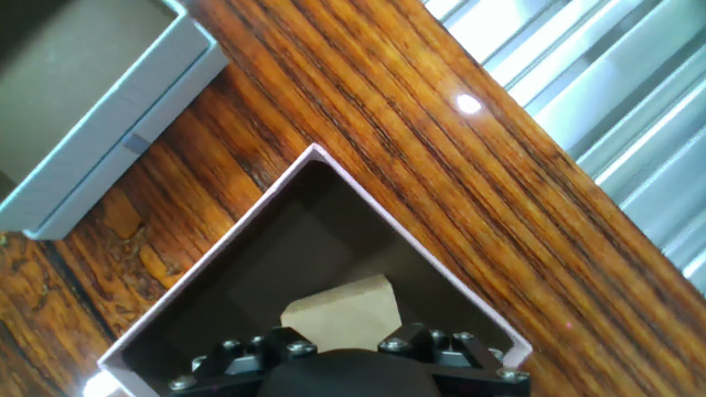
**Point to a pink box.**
[365, 204]

